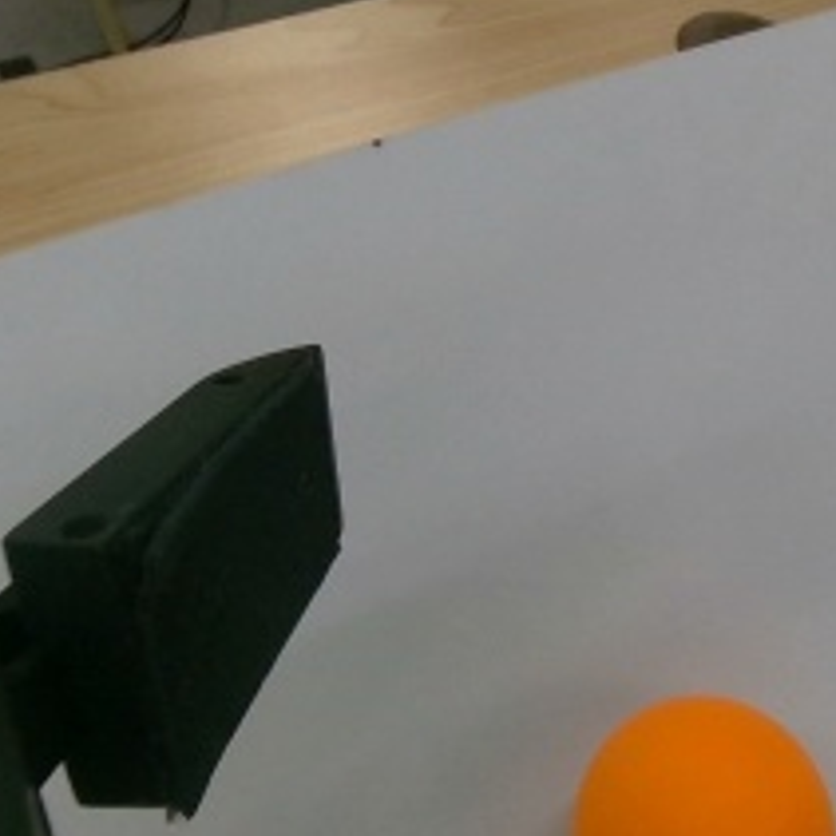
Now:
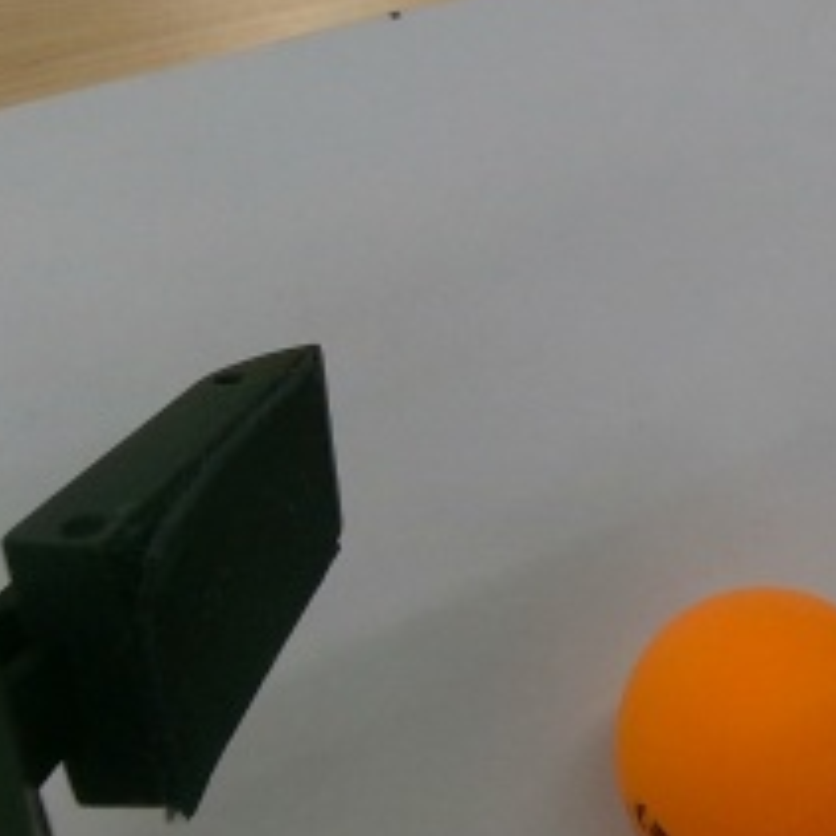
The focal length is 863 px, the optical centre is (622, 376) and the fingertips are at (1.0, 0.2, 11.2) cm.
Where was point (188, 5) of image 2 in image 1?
[190, 127]
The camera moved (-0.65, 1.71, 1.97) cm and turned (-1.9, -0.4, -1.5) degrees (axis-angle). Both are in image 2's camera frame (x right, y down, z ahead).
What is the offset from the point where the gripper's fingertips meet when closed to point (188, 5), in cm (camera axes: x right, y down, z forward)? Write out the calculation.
In image 1: (190, 127)
Lens distortion: small
Without the rotation = (190, 127) rotated by (1.9, 0.4, 1.5) degrees = (200, 85)
Parallax in y = 85 - 5 = 80 px
Pixels from centre = 85 - 376 = -291 px
Depth = (focal length * move down - pixels from centre * move ahead) / parallax = (863 * 1.71 - (-291) * 1.97) / 80 = (1475.73 - (-573.27)) / 80 = 2049 / 80 = 25.6 cm
Right of the camera: about -13.0 cm
Down from the camera: about -11.1 cm
From the fingertips = (right, down, depth) - fingertips = (-13.0, -11.1, 25.6) - (1.0, 0.2, 11.2) = (-14.0, -11.3, 14.4) cm
Between the fingers? no
